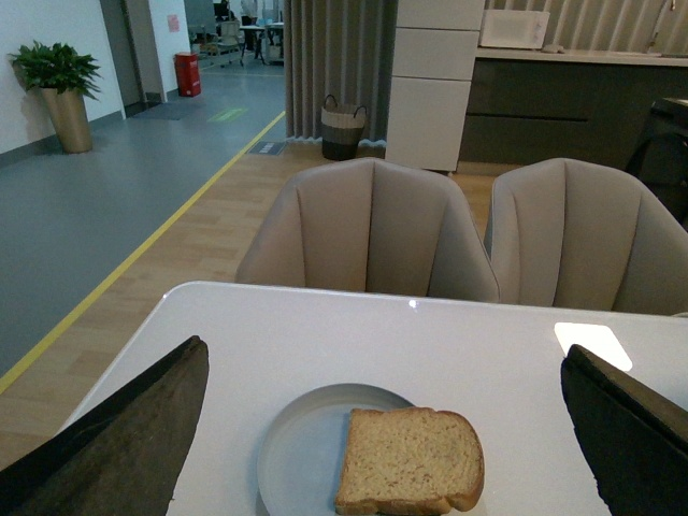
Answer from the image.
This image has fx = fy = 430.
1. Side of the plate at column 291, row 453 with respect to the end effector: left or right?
Left.
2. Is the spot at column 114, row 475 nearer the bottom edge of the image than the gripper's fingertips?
Yes.
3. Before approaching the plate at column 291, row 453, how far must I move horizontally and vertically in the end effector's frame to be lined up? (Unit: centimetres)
Left: 5.8 cm and down: 29.1 cm.
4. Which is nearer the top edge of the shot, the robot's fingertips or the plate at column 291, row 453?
The robot's fingertips.
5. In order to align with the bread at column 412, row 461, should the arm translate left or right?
Right.
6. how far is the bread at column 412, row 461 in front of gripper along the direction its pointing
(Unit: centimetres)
16.2 cm.
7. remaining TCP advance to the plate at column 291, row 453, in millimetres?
186 mm.
